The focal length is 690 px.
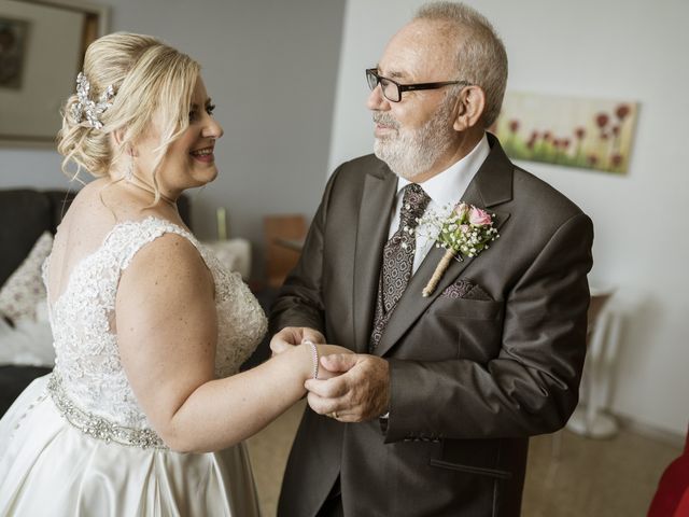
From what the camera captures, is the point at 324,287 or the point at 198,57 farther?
the point at 198,57

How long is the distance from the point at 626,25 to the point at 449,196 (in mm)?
3804

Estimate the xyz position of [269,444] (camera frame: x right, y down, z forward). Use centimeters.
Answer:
(-44, 109, 404)

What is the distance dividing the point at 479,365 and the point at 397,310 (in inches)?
9.4

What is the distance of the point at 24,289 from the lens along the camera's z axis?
3686mm

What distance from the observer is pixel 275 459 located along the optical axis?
3.87 metres

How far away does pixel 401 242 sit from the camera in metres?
1.80

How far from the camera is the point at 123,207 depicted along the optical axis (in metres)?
1.57

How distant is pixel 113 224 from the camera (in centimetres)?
154

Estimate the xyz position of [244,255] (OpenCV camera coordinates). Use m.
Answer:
(-0.78, -0.02, 5.39)

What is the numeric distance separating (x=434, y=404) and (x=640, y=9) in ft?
14.0

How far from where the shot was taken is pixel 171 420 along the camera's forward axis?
1.40 metres

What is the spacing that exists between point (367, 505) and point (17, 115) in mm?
3444

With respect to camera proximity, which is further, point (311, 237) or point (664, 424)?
point (664, 424)

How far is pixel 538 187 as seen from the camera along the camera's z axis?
1.69 m

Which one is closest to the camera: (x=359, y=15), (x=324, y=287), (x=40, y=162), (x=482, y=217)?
(x=482, y=217)

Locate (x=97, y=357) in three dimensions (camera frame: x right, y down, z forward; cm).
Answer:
(-56, 22, 156)

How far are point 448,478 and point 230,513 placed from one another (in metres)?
0.57

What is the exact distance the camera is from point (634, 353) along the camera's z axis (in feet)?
16.3

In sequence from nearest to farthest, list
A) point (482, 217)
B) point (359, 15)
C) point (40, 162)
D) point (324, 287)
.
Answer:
point (482, 217) → point (324, 287) → point (40, 162) → point (359, 15)

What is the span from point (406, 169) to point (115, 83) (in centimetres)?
74

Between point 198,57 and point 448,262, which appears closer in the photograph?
point 448,262

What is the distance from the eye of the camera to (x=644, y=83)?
15.8ft
